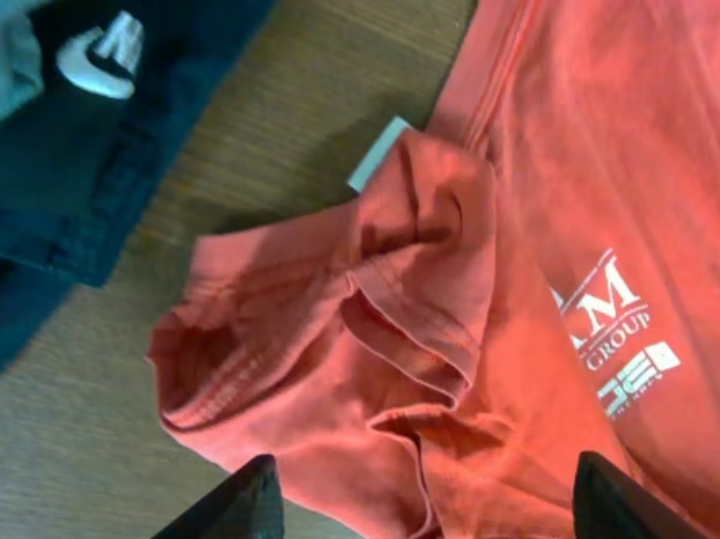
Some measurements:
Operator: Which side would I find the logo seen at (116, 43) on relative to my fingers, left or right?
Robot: Easy: left.
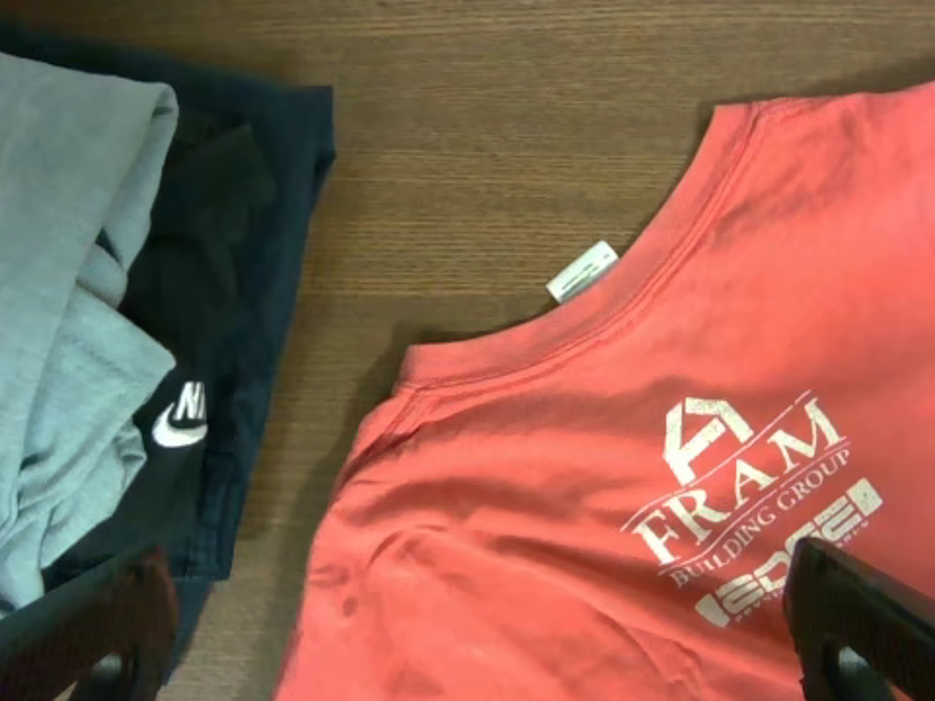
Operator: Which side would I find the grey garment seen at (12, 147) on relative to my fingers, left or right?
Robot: Easy: left.
